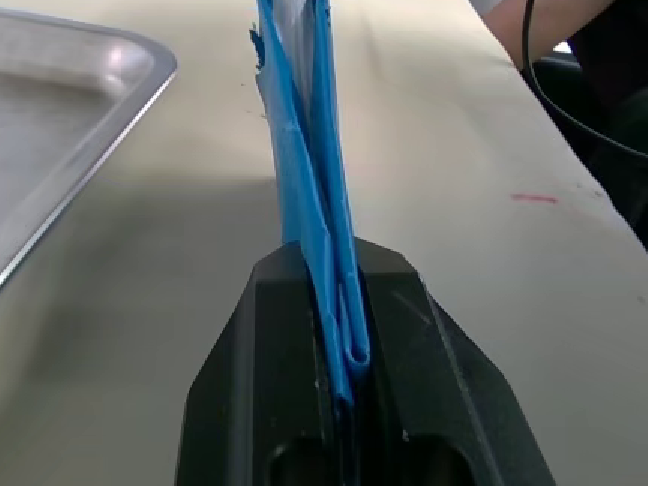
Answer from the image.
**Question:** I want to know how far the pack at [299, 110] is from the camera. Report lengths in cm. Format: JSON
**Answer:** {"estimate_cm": 10.5}

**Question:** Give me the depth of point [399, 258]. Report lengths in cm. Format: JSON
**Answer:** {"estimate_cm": 7.9}

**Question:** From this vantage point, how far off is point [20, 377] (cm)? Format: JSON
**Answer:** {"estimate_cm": 14.1}

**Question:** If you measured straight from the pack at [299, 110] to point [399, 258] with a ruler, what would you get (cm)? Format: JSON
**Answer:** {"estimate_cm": 3.9}

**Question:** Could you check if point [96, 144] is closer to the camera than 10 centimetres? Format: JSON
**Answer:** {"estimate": false}

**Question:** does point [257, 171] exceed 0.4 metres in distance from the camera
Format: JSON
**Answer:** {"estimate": false}

